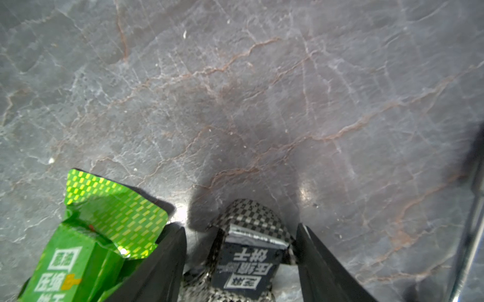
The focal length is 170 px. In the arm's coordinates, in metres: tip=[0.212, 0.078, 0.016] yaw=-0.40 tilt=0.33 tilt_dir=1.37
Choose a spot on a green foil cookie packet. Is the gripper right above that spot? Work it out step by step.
Green foil cookie packet: at (106, 234)
Where the gripper would land: (239, 242)
Offset right in the image ≈ -0.070 m
Offset up in the image ≈ 0.006 m
Image right, in the arm's axes = (cos(yaw), sin(yaw)) = (cos(-0.40), sin(-0.40)) = (0.921, -0.389)
Image up, in the arm's axes = (-sin(yaw), cos(yaw)) = (0.389, 0.921)
Move = offset right · image right + offset up · image up = -0.070 · (0.921, -0.389) + 0.006 · (0.389, 0.921) = (-0.062, 0.033) m
Target = tip + move = (0.212, 0.078) + (-0.062, 0.033) = (0.150, 0.111) m
Distance to move = √((-0.062)² + 0.033²) = 0.070 m
Lined up (within 0.02 m)? 0.070 ≥ 0.02, so no
